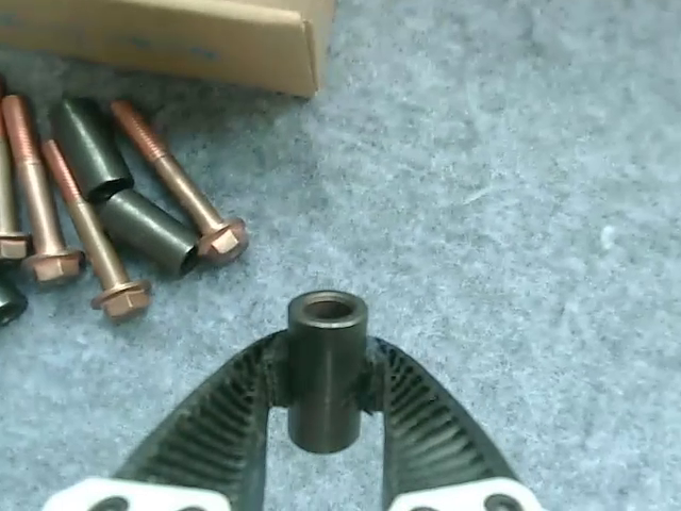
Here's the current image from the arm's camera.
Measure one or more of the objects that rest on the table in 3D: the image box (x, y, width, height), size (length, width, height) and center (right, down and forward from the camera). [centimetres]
copper flange bolt: [43, 141, 107, 179]; [7.3, 1.7, 1.7]; [-9.4, -0.9, 17.9] cm
copper flange bolt: [111, 100, 137, 164]; [7.5, 1.7, 1.7]; [-5.9, -2.9, 18.0] cm

